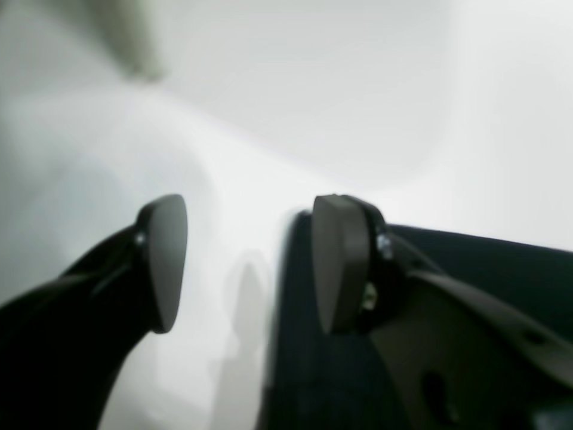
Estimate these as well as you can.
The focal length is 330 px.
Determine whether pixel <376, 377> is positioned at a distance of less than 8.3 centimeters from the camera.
no

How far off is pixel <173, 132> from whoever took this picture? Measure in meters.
0.205

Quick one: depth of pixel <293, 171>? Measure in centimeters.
19.8

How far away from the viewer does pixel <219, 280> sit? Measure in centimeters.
18.0

